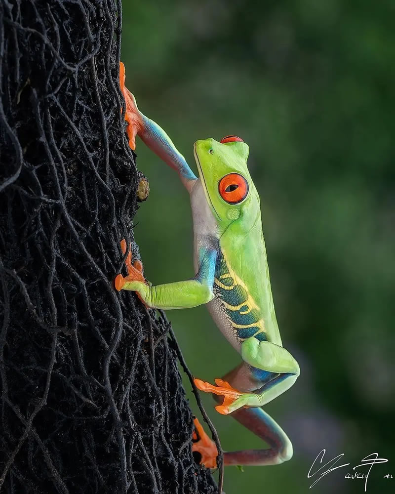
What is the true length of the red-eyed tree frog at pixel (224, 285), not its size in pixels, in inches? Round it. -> roughly 4 inches
